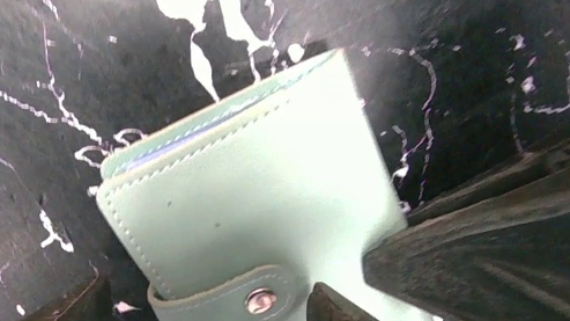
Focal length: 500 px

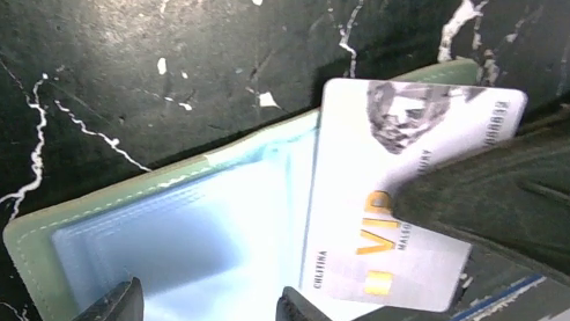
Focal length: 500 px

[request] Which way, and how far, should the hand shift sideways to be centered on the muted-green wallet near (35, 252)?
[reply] Left by 4.5 cm.
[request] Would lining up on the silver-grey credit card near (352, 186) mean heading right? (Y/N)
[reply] Y.
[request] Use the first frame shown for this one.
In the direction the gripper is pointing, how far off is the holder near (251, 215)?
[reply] 1.3 cm.
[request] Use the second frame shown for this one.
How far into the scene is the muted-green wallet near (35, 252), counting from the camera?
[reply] 13.3 cm.
